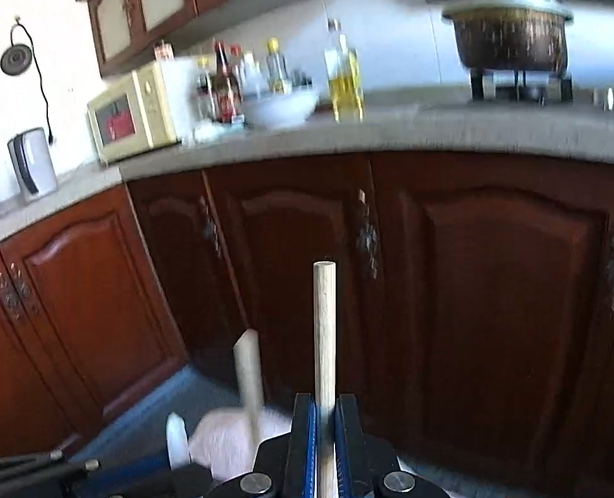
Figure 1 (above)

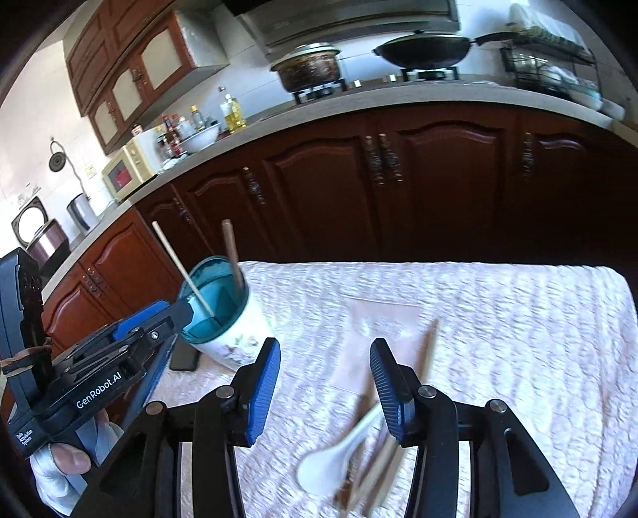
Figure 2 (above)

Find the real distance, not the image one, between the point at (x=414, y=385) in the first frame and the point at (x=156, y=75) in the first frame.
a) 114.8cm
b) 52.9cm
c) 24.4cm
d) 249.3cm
a
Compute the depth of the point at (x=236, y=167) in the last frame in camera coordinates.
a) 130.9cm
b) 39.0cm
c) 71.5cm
c
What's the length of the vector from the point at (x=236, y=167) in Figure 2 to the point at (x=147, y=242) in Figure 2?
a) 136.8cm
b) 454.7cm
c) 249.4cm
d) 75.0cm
d
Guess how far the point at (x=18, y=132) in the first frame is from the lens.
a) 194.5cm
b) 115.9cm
b
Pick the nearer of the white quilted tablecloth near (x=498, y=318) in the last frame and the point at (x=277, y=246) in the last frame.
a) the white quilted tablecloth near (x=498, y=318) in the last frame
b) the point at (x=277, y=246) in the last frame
a
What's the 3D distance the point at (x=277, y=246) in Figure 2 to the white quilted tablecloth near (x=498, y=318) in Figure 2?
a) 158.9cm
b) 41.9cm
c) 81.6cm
c
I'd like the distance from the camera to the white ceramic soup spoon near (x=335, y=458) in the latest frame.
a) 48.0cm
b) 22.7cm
b
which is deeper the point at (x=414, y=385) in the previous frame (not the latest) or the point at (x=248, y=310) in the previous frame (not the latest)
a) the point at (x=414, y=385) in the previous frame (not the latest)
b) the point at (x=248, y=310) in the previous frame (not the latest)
b
